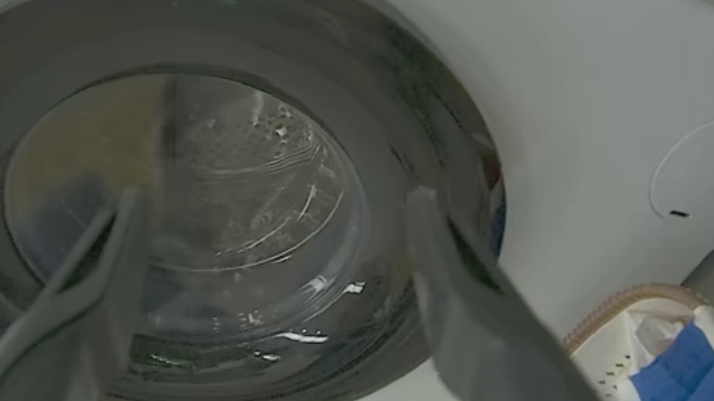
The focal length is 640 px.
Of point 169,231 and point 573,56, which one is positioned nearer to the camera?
point 573,56

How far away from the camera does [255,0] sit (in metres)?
0.37

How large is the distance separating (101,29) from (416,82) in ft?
0.65

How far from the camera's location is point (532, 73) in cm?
47.2

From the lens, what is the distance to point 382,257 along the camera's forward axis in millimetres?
540

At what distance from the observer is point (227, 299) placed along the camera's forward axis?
2.057 feet

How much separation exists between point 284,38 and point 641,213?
35.3cm

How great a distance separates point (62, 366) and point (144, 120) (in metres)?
0.44

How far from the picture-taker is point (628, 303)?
53.3 centimetres

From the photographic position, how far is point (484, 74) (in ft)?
1.53

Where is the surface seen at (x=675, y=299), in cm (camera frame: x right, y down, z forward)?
(22.4, 7.0, 49.2)

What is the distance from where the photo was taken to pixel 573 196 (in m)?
0.55

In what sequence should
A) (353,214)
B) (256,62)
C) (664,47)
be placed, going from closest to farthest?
(256,62), (664,47), (353,214)

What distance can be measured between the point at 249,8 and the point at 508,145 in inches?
9.31

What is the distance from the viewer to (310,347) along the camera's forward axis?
0.61 m

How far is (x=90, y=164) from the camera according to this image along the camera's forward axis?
499mm

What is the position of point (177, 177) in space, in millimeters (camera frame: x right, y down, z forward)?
(-154, -20, 533)

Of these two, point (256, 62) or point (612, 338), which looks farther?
point (612, 338)

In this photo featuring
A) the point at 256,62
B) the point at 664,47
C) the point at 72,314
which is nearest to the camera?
the point at 72,314

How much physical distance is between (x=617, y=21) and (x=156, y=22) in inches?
12.15

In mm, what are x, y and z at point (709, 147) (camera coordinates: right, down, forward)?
(273, -42, 537)

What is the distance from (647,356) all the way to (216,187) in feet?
1.22

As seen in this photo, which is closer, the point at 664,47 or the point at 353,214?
the point at 664,47
